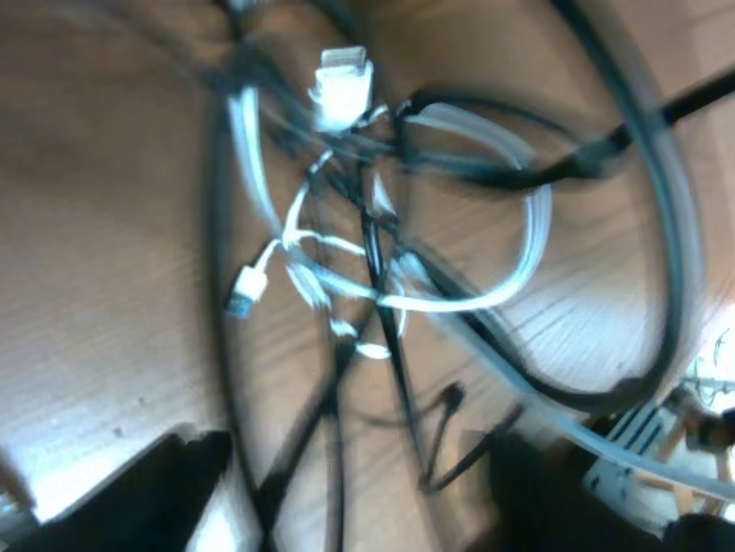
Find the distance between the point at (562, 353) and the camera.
0.453 m.
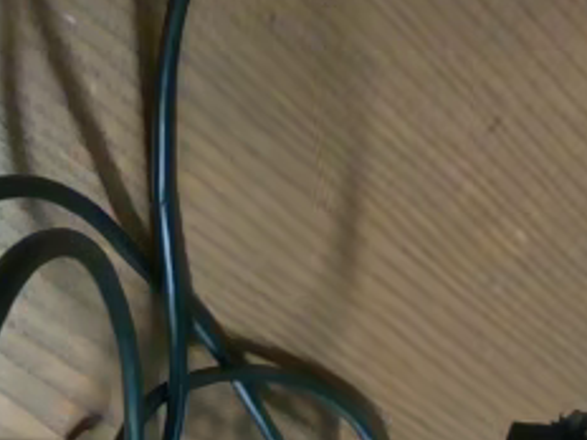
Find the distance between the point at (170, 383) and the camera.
0.215 m.
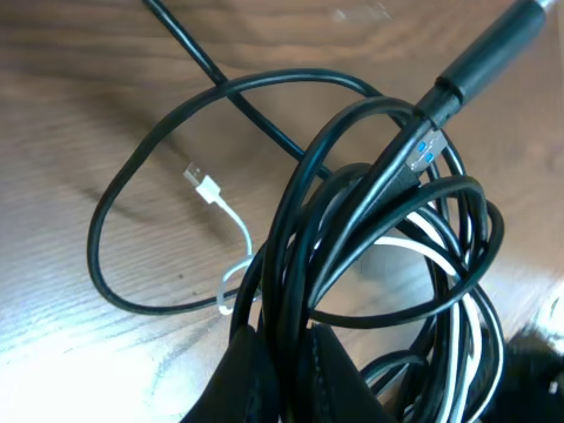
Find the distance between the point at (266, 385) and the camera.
0.076 m.
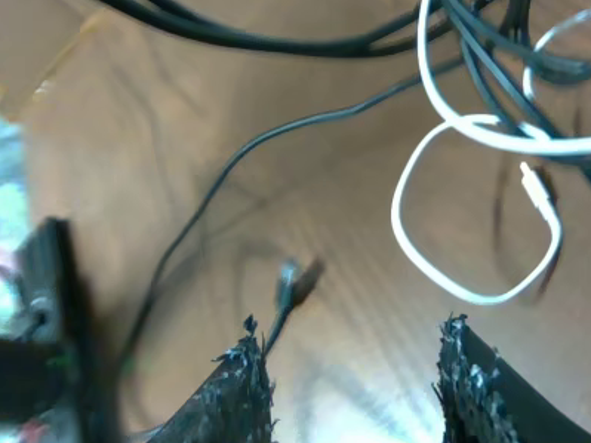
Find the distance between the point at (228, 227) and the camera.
0.387 m.
